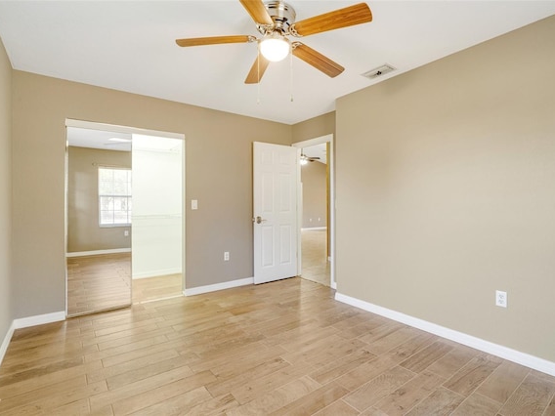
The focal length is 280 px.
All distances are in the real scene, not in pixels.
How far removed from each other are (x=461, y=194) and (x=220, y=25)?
7.95 ft

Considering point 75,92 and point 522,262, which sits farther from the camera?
point 75,92

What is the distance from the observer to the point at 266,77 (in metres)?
2.96

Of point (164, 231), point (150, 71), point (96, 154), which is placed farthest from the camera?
point (164, 231)

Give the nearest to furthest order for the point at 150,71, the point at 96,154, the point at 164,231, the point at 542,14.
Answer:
the point at 542,14 < the point at 150,71 < the point at 96,154 < the point at 164,231

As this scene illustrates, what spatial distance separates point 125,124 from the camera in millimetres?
3443

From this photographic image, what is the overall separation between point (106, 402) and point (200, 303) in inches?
69.5

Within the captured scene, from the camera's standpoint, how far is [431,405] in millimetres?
1714

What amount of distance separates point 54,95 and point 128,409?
3.11 metres

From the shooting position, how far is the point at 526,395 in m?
1.77

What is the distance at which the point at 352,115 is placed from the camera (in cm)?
341

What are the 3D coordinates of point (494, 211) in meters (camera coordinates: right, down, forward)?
(1.77, 0.03, 2.25)

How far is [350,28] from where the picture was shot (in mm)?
2122

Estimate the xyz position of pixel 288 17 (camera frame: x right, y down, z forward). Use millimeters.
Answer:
(78, -1280, 1898)

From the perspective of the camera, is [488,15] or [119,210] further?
[119,210]

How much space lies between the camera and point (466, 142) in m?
2.41

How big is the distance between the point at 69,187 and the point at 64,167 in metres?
0.40

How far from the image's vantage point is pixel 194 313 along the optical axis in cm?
323

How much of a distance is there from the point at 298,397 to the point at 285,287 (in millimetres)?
2349

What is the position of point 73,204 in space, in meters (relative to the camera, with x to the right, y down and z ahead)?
(-2.53, -0.04, 3.62)

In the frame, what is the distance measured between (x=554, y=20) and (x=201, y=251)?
4.11 m

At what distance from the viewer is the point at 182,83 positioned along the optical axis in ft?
10.4

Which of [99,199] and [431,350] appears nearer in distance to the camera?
[431,350]
